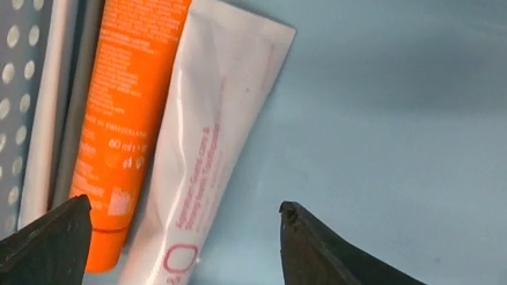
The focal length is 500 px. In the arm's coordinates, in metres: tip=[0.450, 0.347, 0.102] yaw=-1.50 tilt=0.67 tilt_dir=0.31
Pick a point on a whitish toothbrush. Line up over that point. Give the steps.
Whitish toothbrush: at (52, 63)
Going straight down, the gripper lands at: (213, 162)
Gap right in the image: about -0.068 m
Gap up in the image: about 0.039 m
Image right, in the arm's axes = (cos(yaw), sin(yaw)) = (cos(-1.50), sin(-1.50)) = (0.071, -0.997)
Image up, in the arm's axes = (-sin(yaw), cos(yaw)) = (0.997, 0.071)
Move = gap right * image right + gap up * image up = -0.068 * (0.071, -0.997) + 0.039 * (0.997, 0.071) = (0.034, 0.071) m
Target = tip + move = (0.450, 0.347) + (0.034, 0.071) = (0.484, 0.418) m
Length of the move = sqrt(0.034^2 + 0.071^2) = 0.079 m
Lined up to begin with (within 0.02 m)? 0.079 >= 0.02, so no
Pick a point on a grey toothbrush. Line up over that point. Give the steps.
Grey toothbrush: at (86, 56)
Going straight down, the gripper lands at: (213, 162)
Gap right in the image: about -0.059 m
Gap up in the image: about 0.041 m
Image right, in the arm's axes = (cos(yaw), sin(yaw)) = (cos(-1.50), sin(-1.50)) = (0.071, -0.997)
Image up, in the arm's axes = (-sin(yaw), cos(yaw)) = (0.997, 0.071)
Move = gap right * image right + gap up * image up = -0.059 * (0.071, -0.997) + 0.041 * (0.997, 0.071) = (0.037, 0.062) m
Target = tip + move = (0.450, 0.347) + (0.037, 0.062) = (0.487, 0.409) m
Length of the move = sqrt(0.037^2 + 0.062^2) = 0.072 m
Lined up to begin with (within 0.02 m)? 0.072 >= 0.02, so no
